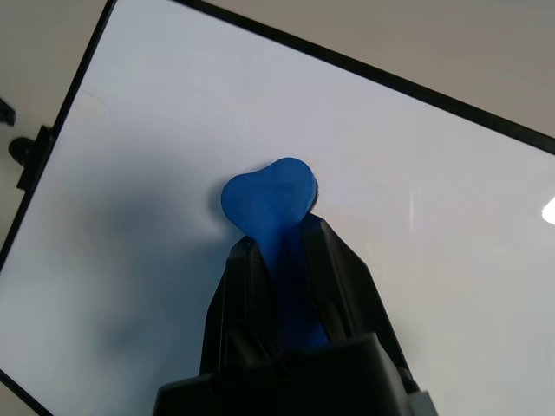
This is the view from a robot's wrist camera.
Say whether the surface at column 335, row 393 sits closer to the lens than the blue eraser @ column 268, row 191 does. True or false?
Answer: true
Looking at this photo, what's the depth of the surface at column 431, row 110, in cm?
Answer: approx. 15 cm
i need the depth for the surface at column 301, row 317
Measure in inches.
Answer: approx. 5 in
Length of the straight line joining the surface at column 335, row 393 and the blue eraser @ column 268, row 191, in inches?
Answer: approx. 3 in
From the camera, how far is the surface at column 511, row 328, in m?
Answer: approx. 0.14 m
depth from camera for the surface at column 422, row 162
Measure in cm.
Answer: approx. 15 cm
